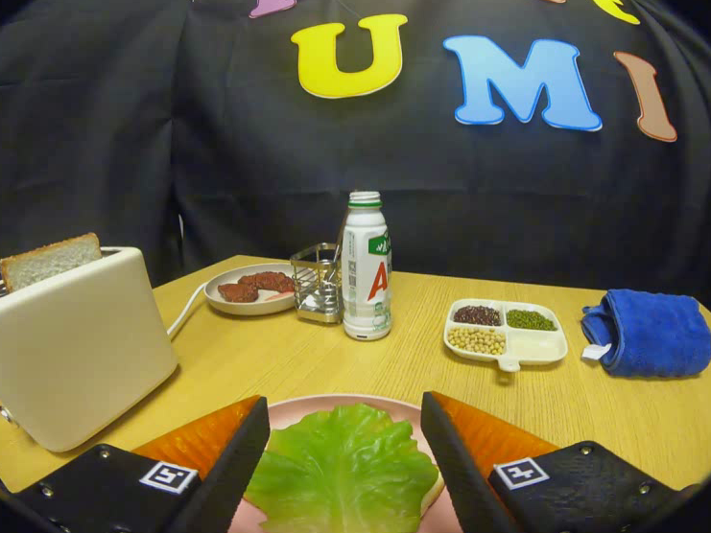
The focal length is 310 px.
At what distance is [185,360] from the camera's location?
0.326 m

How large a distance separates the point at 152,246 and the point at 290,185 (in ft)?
1.640

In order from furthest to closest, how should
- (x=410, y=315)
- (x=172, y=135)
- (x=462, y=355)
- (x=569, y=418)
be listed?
(x=172, y=135)
(x=410, y=315)
(x=462, y=355)
(x=569, y=418)

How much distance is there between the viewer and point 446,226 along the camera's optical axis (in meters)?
0.674

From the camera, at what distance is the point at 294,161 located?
0.739m

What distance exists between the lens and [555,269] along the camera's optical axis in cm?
62.2

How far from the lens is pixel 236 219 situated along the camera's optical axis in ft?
2.778

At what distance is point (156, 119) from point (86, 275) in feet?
2.854

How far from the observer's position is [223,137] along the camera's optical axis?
77.2 cm

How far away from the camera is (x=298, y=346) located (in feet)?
1.233

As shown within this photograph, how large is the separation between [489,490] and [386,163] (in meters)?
0.705

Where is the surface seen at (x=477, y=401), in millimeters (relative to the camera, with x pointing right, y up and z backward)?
(120, -150, -265)

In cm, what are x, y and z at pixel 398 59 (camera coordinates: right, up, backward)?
(10.7, 57.4, -59.5)

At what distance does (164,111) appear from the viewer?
754mm

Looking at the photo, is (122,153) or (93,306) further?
(122,153)

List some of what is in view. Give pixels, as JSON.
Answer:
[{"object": "cream toaster", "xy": [66, 350]}]

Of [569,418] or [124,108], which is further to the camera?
[124,108]

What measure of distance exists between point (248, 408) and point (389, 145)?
0.679 metres
